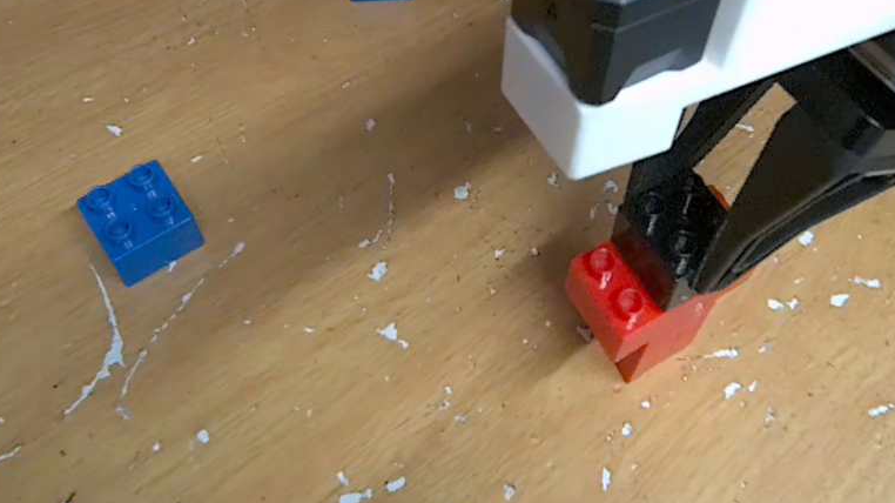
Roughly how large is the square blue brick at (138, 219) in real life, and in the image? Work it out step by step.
True size ≈ 3.6 cm
Edge pixels: (116, 181), (166, 265)
Size in pixels = √((166 - 116)² + (265 - 181)²) = 98 px
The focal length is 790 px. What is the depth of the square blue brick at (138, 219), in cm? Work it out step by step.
Distance = focal length · true size / size in pixels = 790 · 3.6 / 98 = 29.0 cm
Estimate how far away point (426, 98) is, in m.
0.367
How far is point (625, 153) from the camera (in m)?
0.164
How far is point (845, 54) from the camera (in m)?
0.196
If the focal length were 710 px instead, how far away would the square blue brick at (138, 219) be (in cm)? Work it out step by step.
Distance = focal length · true size / size in pixels = 710 · 3.6 / 98 = 26.1 cm
